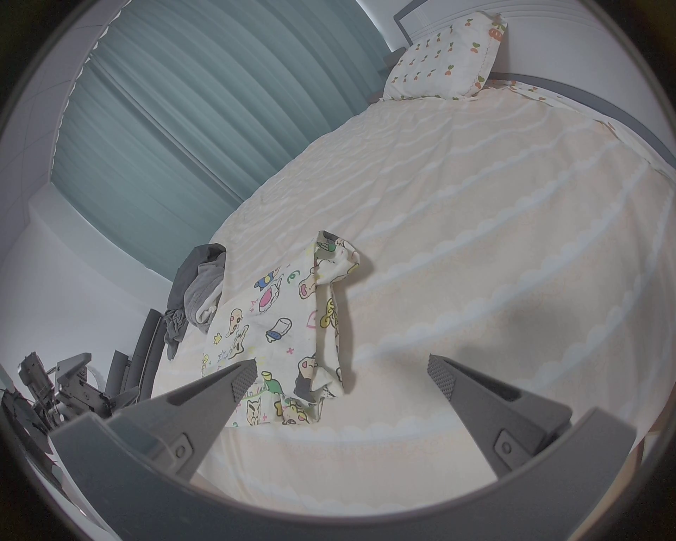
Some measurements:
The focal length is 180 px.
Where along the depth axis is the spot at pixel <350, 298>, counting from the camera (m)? about 0.222 m
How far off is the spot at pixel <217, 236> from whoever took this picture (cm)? about 116.3 cm
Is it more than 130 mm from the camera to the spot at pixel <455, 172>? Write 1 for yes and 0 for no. 1
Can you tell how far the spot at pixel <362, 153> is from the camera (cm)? about 45.8 cm
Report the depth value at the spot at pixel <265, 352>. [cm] about 19.0 cm
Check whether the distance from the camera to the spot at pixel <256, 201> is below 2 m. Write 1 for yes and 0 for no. 1
